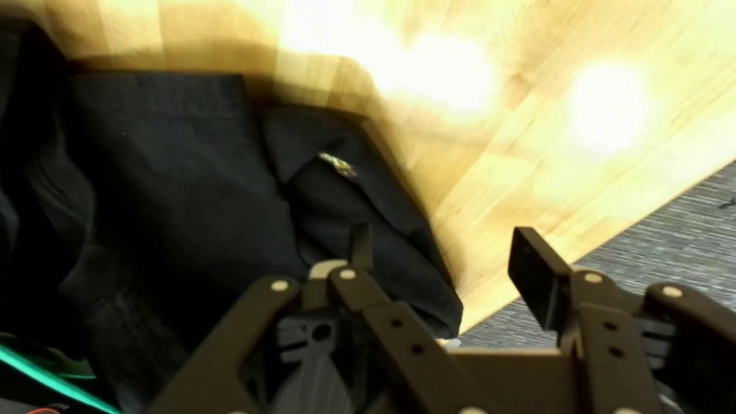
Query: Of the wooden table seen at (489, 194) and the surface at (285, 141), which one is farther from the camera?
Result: wooden table seen at (489, 194)
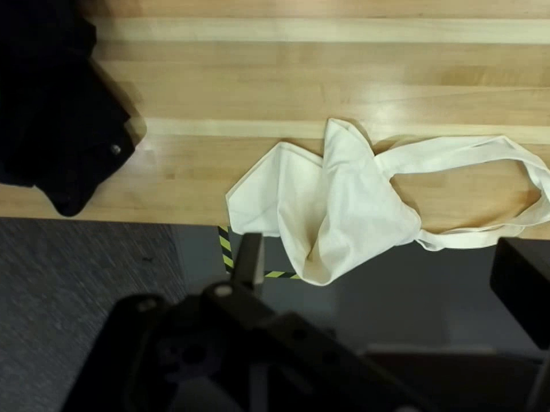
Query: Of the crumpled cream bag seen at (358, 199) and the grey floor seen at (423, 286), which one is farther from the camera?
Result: grey floor
